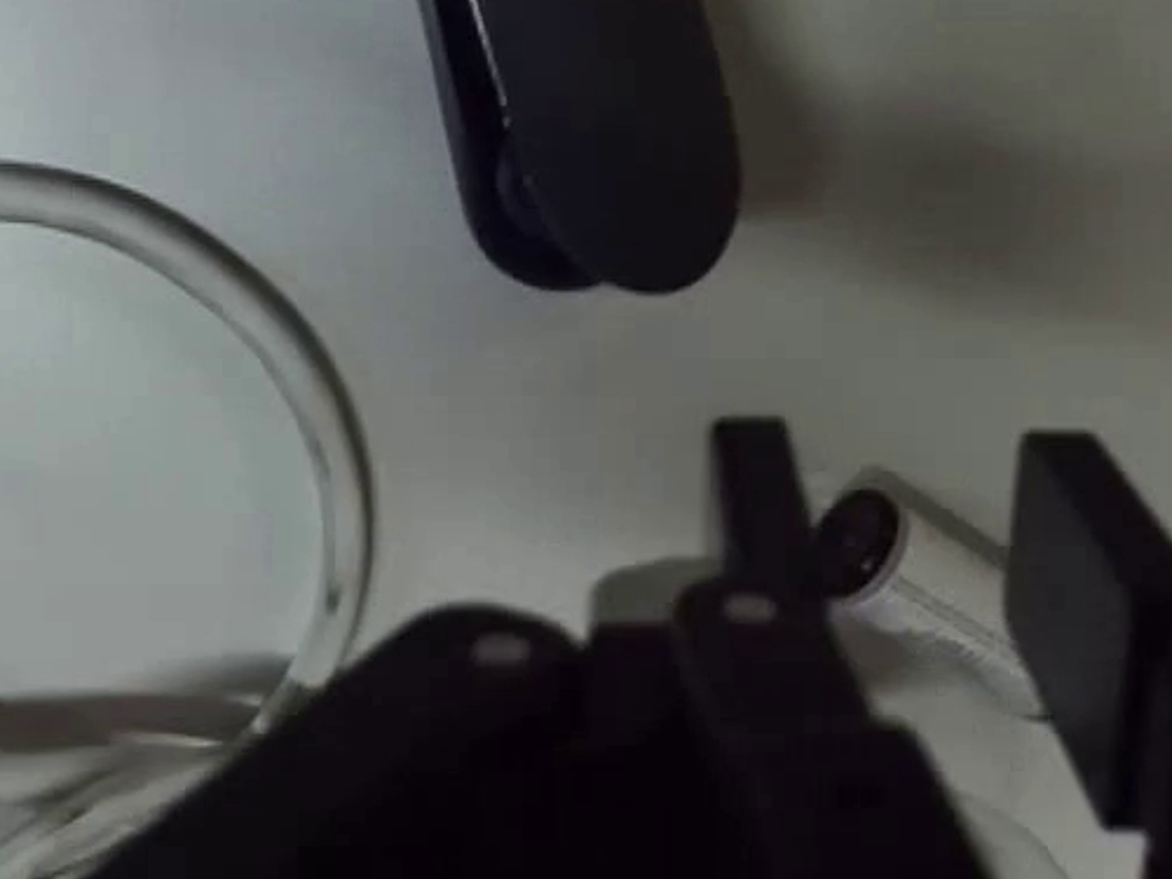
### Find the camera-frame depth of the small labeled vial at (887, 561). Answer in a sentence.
The estimated depth of the small labeled vial at (887, 561) from the camera is 35.3 centimeters.

